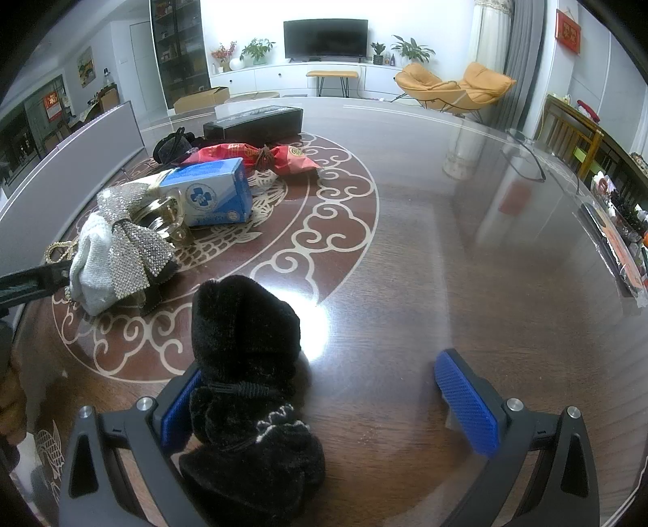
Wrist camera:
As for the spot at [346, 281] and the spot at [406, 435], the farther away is the spot at [346, 281].
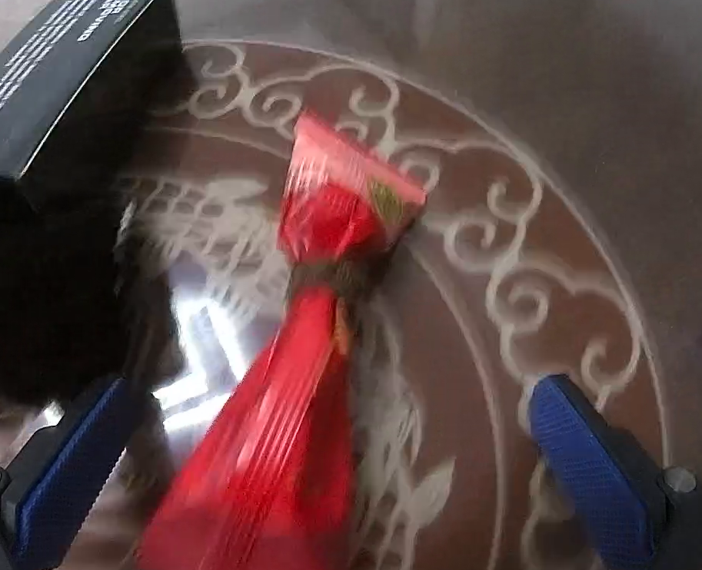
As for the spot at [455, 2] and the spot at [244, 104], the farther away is the spot at [455, 2].
